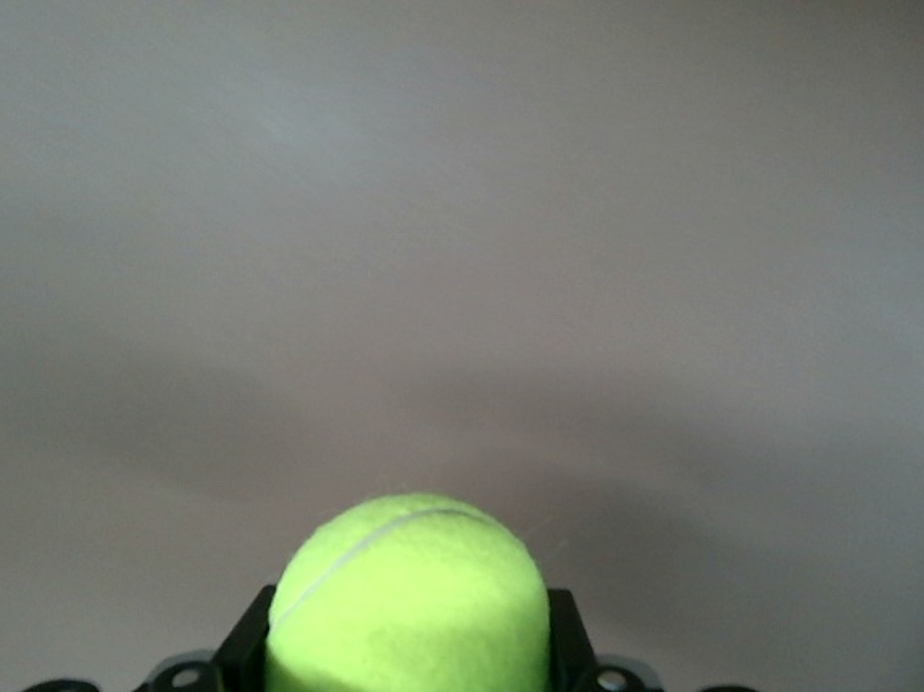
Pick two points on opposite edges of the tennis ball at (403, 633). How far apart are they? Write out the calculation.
Real span ≈ 6.0 cm
Opposite edges: (270, 633), (549, 633)
Span in pixels = 549 - 270 = 279 px
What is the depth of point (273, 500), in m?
0.329
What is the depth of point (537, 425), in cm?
31.4
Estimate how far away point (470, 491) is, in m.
0.323
